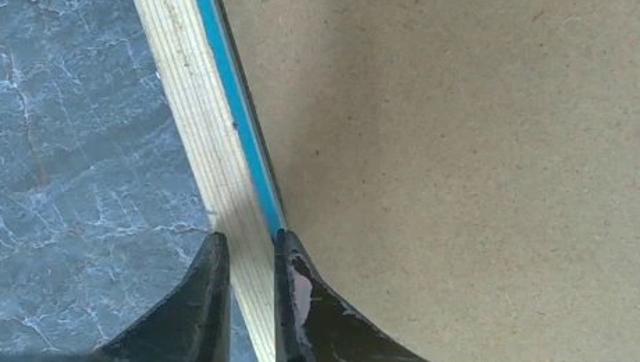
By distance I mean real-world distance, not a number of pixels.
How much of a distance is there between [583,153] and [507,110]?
0.021 metres

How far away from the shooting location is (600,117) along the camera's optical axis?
0.143m

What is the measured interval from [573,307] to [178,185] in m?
0.110

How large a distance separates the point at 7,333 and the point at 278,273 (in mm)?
141

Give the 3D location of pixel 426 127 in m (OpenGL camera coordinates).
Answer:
(0.026, 0.013, -0.150)

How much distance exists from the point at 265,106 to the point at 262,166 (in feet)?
0.050

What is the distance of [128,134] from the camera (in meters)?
0.163

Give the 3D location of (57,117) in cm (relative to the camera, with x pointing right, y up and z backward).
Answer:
(-7.5, 1.8, -16.5)

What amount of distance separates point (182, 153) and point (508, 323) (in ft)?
0.327

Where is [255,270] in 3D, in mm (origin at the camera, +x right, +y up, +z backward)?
(-13, -17, -115)

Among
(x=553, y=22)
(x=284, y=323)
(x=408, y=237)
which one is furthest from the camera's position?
(x=408, y=237)

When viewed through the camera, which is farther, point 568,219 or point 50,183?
point 50,183

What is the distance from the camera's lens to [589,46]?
0.451 feet

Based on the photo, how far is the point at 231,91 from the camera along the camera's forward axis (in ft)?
0.477

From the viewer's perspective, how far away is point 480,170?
0.152m

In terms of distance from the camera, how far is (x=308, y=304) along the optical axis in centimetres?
9.8

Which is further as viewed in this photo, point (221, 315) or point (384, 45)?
point (384, 45)

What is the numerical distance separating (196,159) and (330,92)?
38mm

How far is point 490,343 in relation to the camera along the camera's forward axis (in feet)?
0.561

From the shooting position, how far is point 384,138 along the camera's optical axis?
0.152 metres

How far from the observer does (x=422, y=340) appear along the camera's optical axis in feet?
0.570

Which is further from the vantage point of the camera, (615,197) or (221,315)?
(615,197)

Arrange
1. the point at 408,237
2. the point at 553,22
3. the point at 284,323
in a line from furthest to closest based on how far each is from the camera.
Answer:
the point at 408,237 → the point at 553,22 → the point at 284,323
